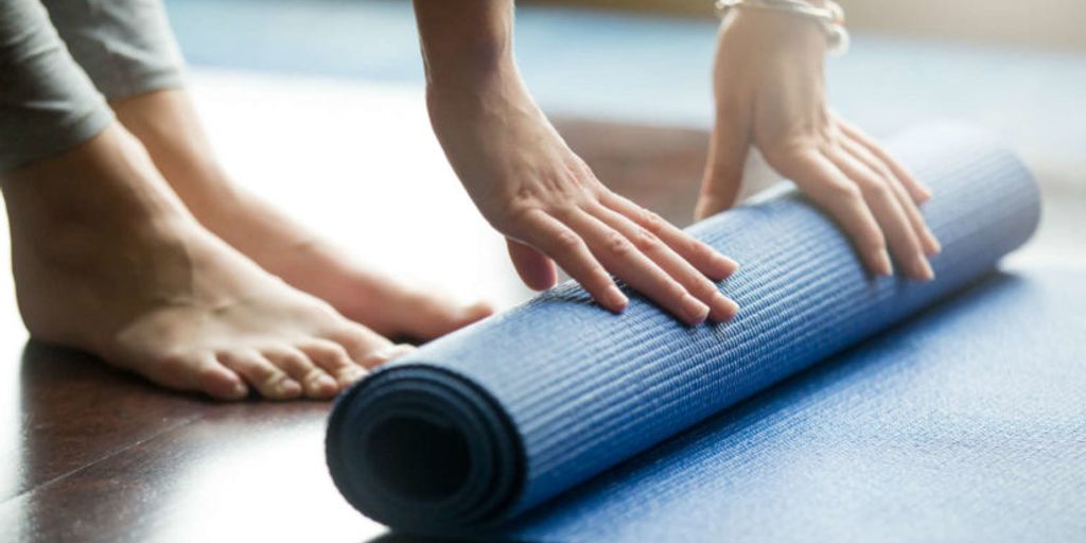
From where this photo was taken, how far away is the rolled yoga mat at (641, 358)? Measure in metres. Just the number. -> 1.52
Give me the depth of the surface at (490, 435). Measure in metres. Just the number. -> 1.41
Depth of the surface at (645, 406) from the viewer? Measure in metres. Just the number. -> 1.52
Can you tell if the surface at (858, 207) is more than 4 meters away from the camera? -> No.
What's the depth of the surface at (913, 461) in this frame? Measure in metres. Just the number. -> 1.53
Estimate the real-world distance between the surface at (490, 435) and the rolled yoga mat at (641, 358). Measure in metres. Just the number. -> 0.15
